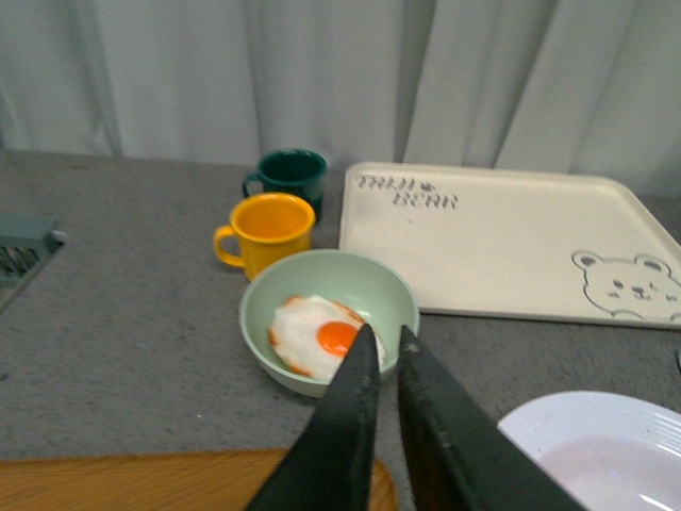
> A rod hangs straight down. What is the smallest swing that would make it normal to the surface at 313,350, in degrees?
4
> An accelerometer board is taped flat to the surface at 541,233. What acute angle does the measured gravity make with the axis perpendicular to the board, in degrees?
2
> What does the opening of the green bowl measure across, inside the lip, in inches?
5.0
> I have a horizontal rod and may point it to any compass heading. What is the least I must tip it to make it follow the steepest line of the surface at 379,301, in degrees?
58
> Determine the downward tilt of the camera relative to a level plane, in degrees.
38
